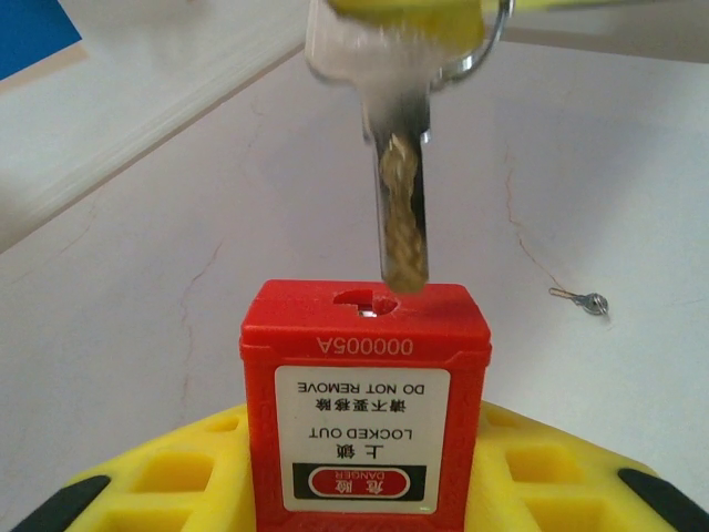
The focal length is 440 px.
How far off is the keyway at (367, 298) from the padlock at (367, 377)?
1.5 cm
From the camera, how far is the padlock at (367, 377)?
6.7 cm
How far from the camera would you say the keyway at (367, 298) is?
7.6 cm
